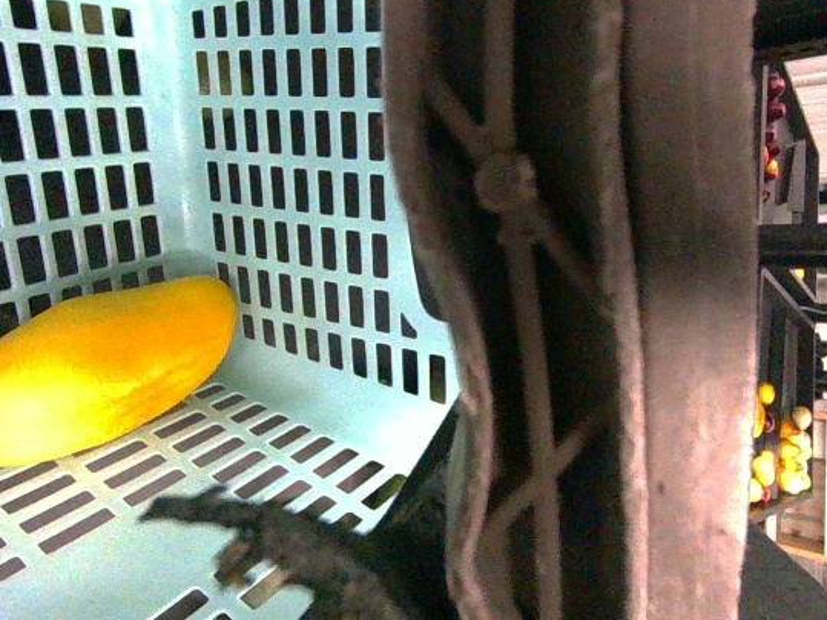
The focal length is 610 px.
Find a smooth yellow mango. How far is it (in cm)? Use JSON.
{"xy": [103, 362], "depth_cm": 25.3}
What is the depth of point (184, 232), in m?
0.322
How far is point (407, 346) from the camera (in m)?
0.289
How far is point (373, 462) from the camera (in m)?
0.285
